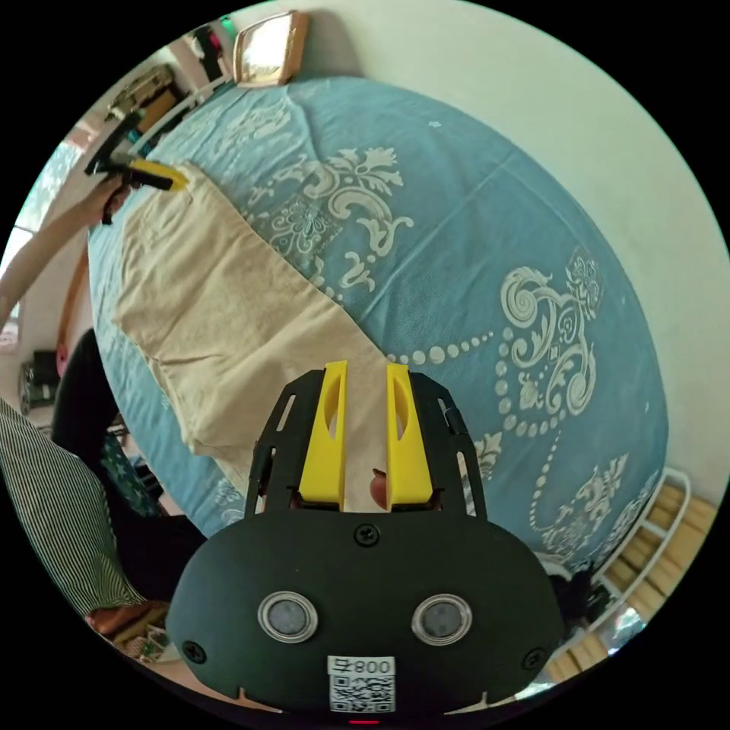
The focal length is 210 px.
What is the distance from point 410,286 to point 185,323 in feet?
0.986

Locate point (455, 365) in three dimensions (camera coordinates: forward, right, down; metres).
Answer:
(0.225, 0.099, -0.009)

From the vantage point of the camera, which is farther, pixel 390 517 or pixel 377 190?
pixel 377 190

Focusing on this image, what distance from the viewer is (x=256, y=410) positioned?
0.751 feet

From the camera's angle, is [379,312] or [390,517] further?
[379,312]

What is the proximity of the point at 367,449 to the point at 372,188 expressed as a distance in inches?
13.03

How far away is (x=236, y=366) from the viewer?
22.9 cm

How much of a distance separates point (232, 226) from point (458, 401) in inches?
15.19

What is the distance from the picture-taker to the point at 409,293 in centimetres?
22.6

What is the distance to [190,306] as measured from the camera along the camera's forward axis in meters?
0.229

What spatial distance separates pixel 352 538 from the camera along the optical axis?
4.4cm

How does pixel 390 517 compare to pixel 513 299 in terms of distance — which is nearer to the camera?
pixel 390 517

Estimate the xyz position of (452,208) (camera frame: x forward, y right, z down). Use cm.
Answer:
(21.7, 11.2, -21.4)

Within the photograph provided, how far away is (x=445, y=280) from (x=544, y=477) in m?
0.311

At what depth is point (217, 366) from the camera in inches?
8.97

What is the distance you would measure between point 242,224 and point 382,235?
7.88 inches

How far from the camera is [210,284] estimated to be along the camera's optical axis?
23.0 centimetres

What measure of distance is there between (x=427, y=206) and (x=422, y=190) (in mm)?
30

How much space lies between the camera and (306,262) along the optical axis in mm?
230

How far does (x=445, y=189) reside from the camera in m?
0.215

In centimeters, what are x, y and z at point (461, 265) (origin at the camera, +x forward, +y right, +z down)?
(22.1, 11.3, -12.8)
